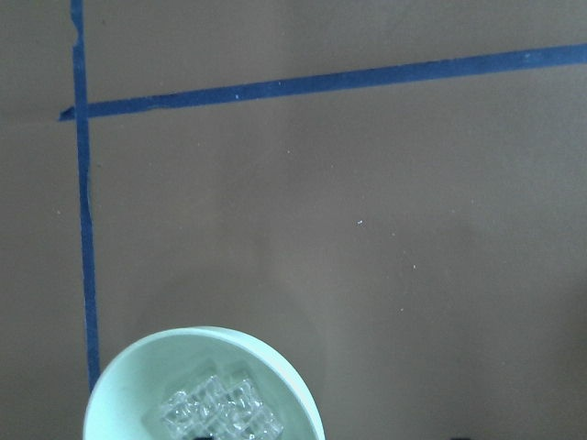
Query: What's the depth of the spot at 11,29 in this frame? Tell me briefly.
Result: Somewhere near 306 mm.
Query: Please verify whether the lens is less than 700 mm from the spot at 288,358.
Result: yes
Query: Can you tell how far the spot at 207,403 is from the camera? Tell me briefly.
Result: About 263 mm from the camera.
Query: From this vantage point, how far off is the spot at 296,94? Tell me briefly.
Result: I'd say 258 mm.
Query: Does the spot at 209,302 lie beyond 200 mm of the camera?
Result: yes
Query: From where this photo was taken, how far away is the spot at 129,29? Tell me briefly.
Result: That's 282 mm.
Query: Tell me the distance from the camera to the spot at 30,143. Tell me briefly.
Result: It's roughly 304 mm from the lens.
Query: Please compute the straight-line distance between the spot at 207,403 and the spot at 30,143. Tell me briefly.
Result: I'd say 221 mm.
